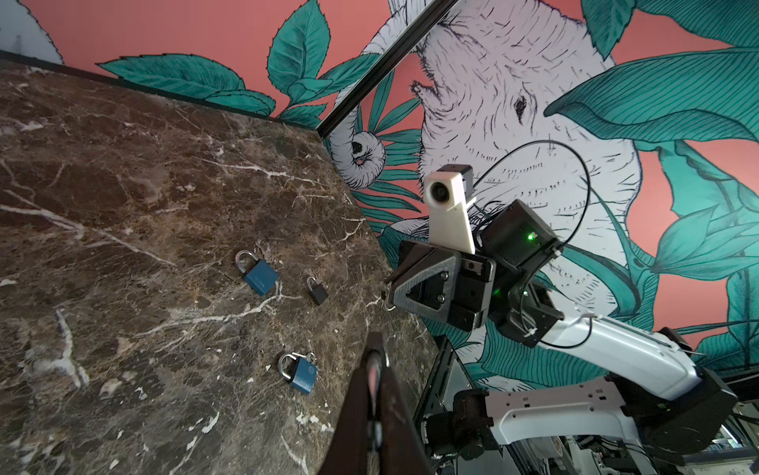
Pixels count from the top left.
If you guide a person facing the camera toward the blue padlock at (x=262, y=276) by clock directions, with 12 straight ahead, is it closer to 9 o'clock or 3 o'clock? 3 o'clock.
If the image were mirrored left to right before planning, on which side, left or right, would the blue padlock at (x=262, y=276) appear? Right.
